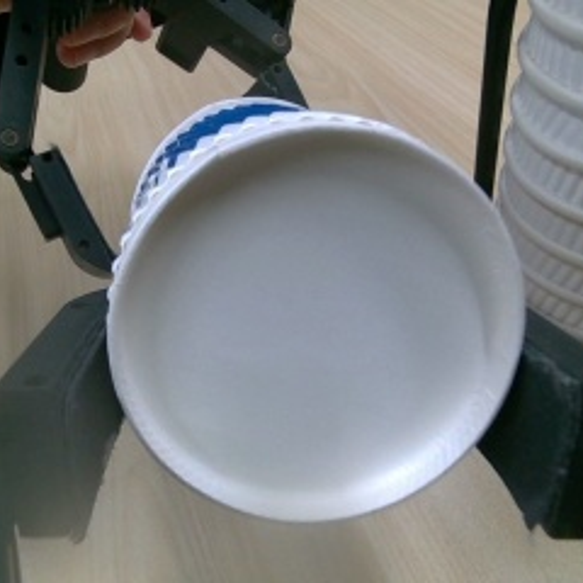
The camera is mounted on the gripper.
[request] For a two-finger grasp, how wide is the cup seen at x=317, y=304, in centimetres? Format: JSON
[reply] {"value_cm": 5.6}
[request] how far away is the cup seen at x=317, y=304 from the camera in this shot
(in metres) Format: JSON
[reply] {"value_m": 0.072}
